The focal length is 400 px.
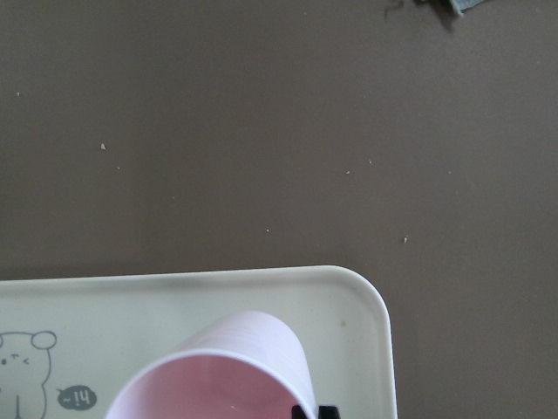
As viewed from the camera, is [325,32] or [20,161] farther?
[20,161]

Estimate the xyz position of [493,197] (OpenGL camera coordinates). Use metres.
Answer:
(0.126, 0.006, -0.238)

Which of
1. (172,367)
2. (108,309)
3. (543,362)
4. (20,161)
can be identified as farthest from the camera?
(20,161)

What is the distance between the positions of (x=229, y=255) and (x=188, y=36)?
0.151m

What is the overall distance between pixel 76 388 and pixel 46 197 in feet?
0.429

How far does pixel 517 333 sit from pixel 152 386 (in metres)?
0.200

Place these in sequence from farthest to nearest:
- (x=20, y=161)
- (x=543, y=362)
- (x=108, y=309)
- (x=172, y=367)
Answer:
(x=20, y=161) > (x=108, y=309) > (x=543, y=362) > (x=172, y=367)

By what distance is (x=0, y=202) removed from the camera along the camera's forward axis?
288 millimetres

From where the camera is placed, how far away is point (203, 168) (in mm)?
266

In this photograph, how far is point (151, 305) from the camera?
0.862ft

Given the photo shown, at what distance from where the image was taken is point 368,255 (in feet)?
0.808

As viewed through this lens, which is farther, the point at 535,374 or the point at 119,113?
the point at 119,113

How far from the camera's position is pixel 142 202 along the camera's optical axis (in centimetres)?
27.1

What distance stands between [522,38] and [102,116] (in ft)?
0.903

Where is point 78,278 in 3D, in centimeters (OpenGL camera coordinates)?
(-13.7, -4.7, -27.4)

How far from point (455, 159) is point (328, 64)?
0.099 meters

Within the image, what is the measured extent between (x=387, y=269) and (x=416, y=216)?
0.118 ft

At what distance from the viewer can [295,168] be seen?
0.257m

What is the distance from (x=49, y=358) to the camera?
0.271 metres

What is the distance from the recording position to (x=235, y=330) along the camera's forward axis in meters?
0.218

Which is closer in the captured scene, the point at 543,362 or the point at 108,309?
the point at 543,362

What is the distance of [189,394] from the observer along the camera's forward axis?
0.200 m

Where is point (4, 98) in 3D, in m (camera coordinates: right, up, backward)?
(-0.201, 0.080, -0.294)
